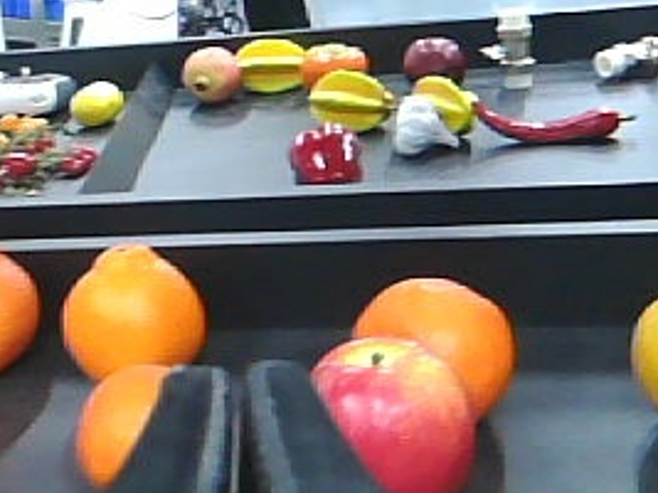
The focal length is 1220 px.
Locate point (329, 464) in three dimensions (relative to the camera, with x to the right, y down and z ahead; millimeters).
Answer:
(0, 17, 98)

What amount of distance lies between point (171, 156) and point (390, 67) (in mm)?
383

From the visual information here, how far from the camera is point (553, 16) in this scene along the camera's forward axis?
1.587 metres

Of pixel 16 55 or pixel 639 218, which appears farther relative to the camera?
pixel 16 55

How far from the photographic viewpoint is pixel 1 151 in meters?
1.335

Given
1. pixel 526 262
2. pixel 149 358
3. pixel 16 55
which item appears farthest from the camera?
pixel 16 55

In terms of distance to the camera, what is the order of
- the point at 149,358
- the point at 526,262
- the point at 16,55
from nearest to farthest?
the point at 149,358 < the point at 526,262 < the point at 16,55

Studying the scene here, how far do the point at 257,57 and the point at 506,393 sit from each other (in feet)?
2.921

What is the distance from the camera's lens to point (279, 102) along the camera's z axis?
1.563m

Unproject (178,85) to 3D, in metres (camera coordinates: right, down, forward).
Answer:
(-0.208, -0.222, 1.660)

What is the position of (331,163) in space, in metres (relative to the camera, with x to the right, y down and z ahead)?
(0.002, -0.077, 1.139)

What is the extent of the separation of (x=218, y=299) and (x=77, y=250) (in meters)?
0.113

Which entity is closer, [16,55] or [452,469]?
[452,469]

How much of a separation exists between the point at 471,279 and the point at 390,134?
1.702ft

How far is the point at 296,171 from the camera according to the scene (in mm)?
1159

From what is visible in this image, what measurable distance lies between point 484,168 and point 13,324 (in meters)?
0.545

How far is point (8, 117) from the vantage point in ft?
4.980

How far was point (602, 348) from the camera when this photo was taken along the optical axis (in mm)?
842

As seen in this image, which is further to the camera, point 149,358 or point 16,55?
point 16,55

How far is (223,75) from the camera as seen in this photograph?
1.556 meters

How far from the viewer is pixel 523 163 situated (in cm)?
122.6

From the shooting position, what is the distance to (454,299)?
0.734 metres

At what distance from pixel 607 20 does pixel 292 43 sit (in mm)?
409
